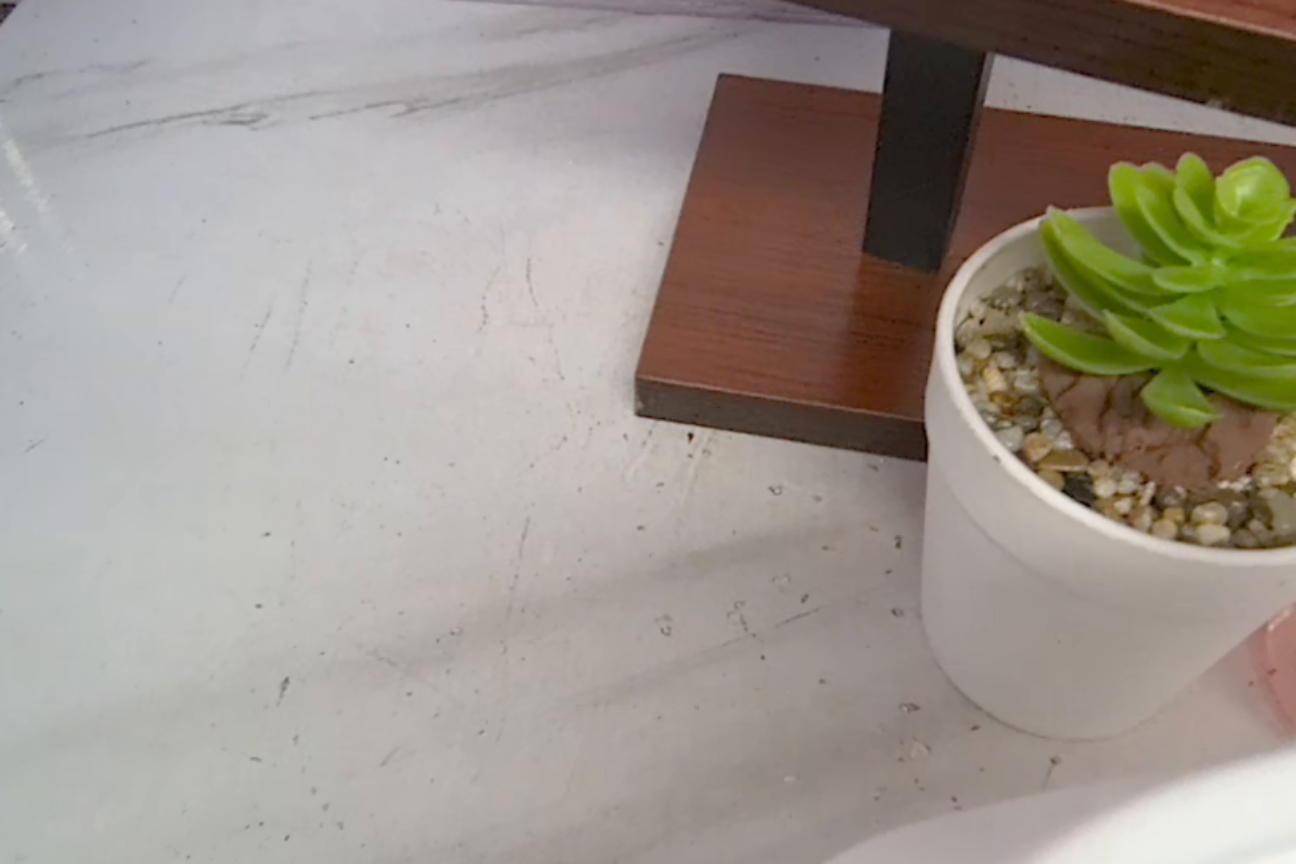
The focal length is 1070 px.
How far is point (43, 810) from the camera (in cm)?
25.1
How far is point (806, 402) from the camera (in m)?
0.306
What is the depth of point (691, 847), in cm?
24.8
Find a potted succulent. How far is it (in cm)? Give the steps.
Position in the image: (1177, 421)
Edges: (992, 241), (1276, 612)
Size in pixels = √((1276 − 992)² + (612 − 241)²) = 467 px
Actual size ≈ 9.0 cm
Depth = focal length × actual size / size in pixels = 1070 × 9.0 / 467 = 20.6 cm
